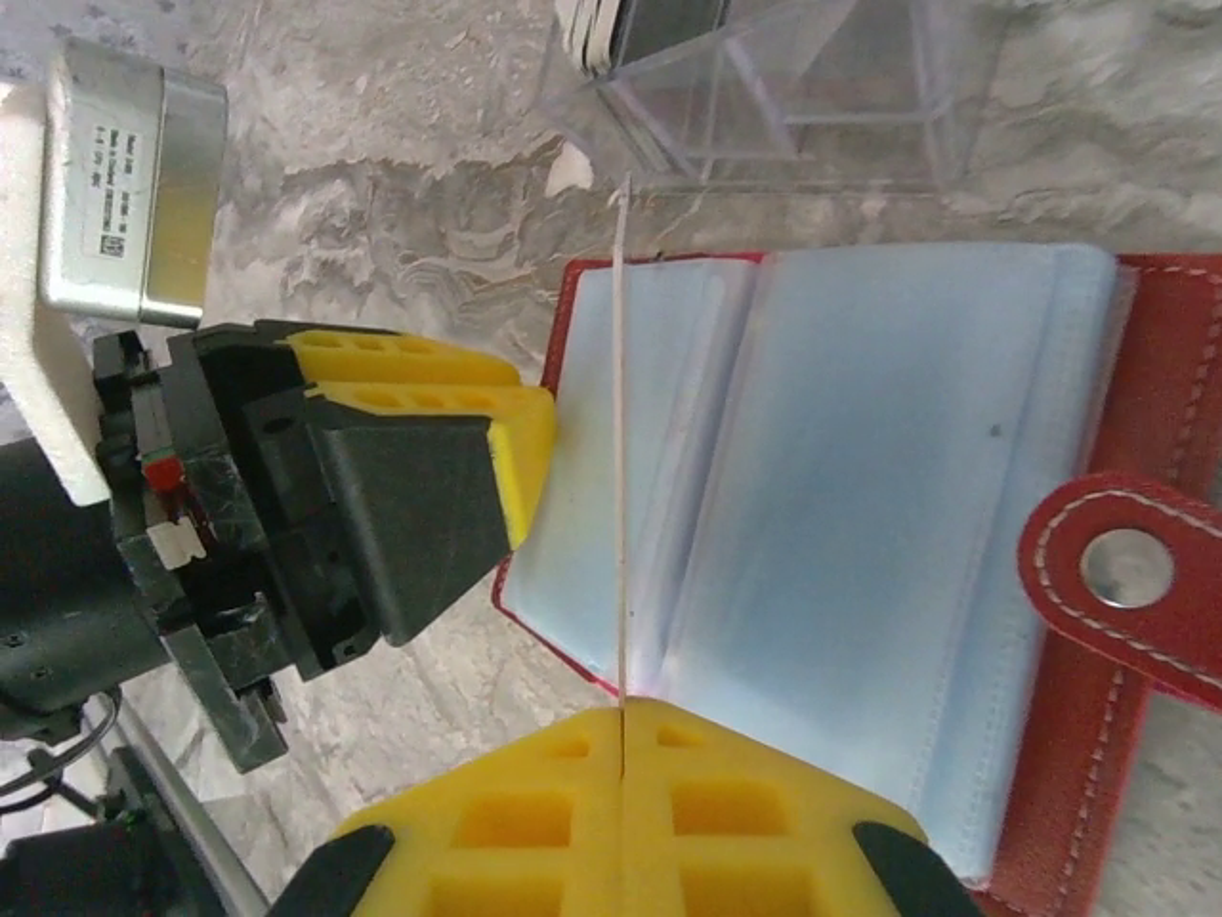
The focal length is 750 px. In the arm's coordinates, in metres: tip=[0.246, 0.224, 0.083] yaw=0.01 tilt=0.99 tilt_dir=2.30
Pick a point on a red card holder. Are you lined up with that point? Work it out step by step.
Red card holder: at (1079, 767)
Going straight down, the gripper lands at: (830, 711)
Offset right in the image: about 0.035 m
Offset up in the image: about -0.007 m
Image right, in the arm's axes = (cos(yaw), sin(yaw)) = (cos(0.01), sin(0.01)) = (1.000, 0.010)
Image up, in the arm's axes = (-sin(yaw), cos(yaw)) = (-0.010, 1.000)
Move = offset right * image right + offset up * image up = 0.035 * (1.000, 0.010) + (-0.007) * (-0.010, 1.000) = (0.035, -0.007) m
New position = tip + move = (0.246, 0.224) + (0.035, -0.007) = (0.281, 0.217) m
Distance to move = sqrt(0.035^2 + (-0.007)^2) = 0.036 m
Lined up (within 0.02 m)? 0.036 >= 0.02, so no
